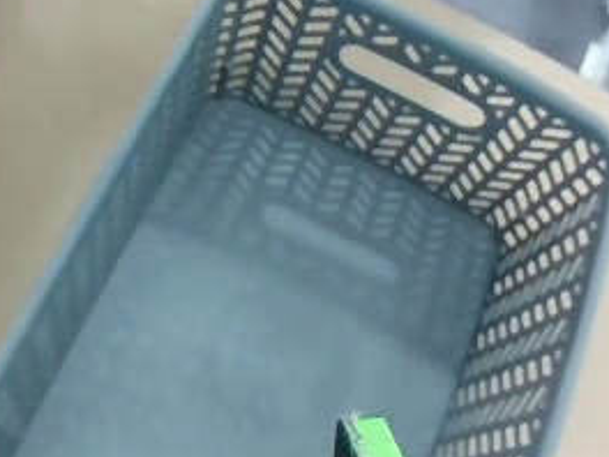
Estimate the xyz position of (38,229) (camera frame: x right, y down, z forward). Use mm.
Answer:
(-146, 0, 445)

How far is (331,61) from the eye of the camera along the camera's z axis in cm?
44.4

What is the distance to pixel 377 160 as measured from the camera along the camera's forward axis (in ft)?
1.656

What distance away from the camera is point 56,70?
18.99 inches

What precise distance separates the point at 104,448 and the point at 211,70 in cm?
21.1

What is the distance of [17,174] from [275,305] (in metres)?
0.163

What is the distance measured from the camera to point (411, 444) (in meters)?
0.452

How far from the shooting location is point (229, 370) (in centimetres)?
44.0

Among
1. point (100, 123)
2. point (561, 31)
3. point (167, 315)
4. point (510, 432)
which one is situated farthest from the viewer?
point (561, 31)

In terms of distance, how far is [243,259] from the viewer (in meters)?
0.464

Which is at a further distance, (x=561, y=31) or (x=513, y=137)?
(x=561, y=31)

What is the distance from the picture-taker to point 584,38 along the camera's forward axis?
72.86 inches

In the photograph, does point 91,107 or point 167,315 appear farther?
point 91,107

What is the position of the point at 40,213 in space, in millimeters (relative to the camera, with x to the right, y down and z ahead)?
(-145, -9, 448)

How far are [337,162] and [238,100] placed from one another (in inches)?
2.75

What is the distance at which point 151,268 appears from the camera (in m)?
0.448

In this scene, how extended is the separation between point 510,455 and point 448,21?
0.322 metres

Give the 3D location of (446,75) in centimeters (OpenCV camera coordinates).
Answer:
(7.4, -7.8, 42.3)

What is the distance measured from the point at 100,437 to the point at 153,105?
6.87 inches

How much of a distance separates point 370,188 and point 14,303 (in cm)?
21.7

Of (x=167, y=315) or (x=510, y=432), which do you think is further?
(x=167, y=315)

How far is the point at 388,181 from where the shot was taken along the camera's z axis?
507mm

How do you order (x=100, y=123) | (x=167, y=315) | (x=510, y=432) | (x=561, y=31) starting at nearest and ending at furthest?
(x=510, y=432) < (x=167, y=315) < (x=100, y=123) < (x=561, y=31)
